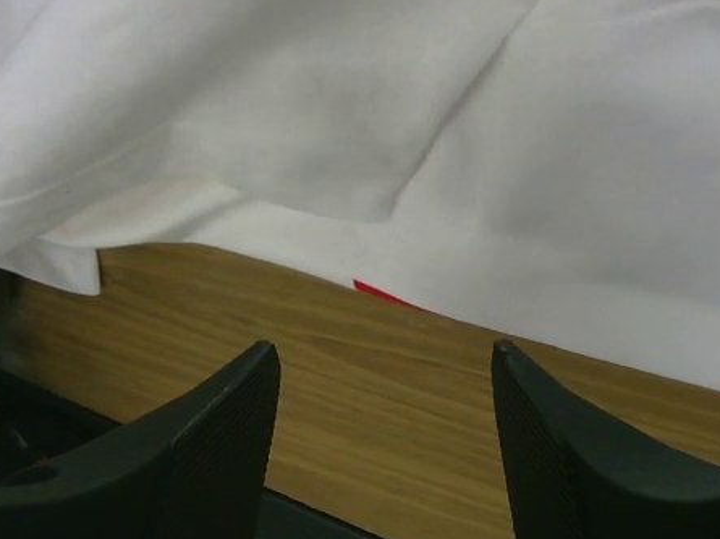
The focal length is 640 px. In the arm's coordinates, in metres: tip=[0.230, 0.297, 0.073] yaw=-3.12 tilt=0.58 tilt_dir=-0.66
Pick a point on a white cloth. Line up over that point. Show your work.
White cloth: at (602, 118)
Going straight down, the gripper lands at: (474, 250)
Gap right in the image ≈ 0.033 m
Gap up in the image ≈ 0.045 m
Image right, in the arm's axes = (cos(yaw), sin(yaw)) = (cos(-3.12), sin(-3.12)) = (-1.000, -0.022)
Image up, in the arm's axes = (-sin(yaw), cos(yaw)) = (0.022, -1.000)
Move = gap right × image right + gap up × image up = 0.033 × (-1.000, -0.022) + 0.045 × (0.022, -1.000) = (-0.032, -0.046) m
Target = tip + move = (0.230, 0.297) + (-0.032, -0.046) = (0.198, 0.251) m
Length of the move = √((-0.032)² + (-0.046)²) = 0.056 m
Lined up to begin with (within 0.02 m)? 0.056 ≥ 0.02, so no
